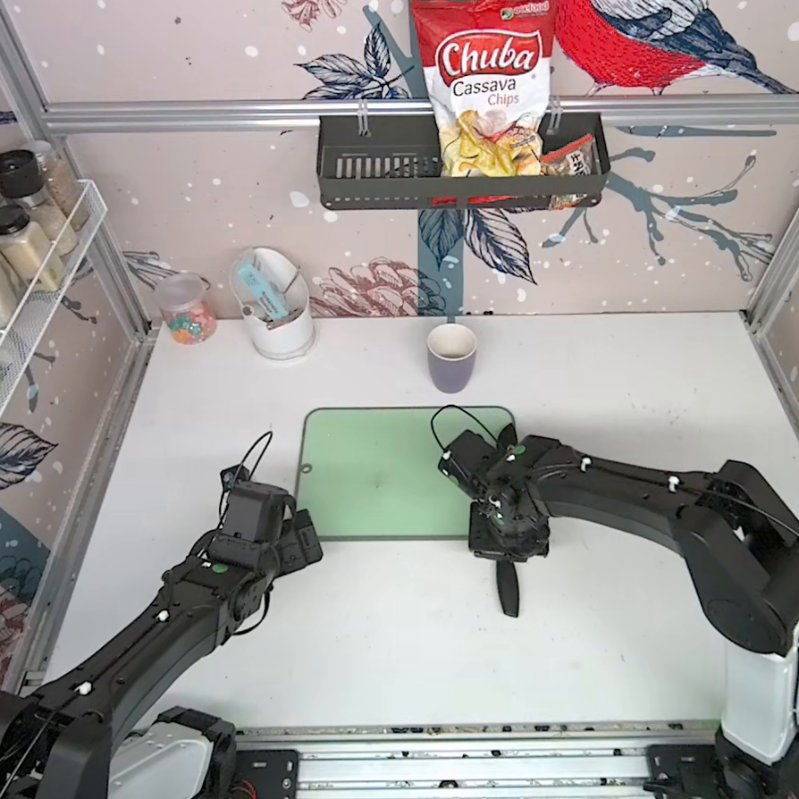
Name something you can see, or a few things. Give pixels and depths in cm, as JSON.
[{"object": "teal packet in holder", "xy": [270, 299], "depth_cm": 106.1}, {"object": "glass jar with candies", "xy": [188, 304], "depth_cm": 114.8}, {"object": "small dark snack packet", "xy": [582, 157], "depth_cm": 87.6}]
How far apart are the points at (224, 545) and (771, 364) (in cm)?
103.8
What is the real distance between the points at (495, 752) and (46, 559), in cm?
70.3
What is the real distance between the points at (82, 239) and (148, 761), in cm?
66.4
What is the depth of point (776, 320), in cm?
123.9
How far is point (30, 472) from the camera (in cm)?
95.3
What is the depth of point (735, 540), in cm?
50.3
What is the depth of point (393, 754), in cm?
77.3
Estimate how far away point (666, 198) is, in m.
1.12
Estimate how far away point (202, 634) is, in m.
0.58
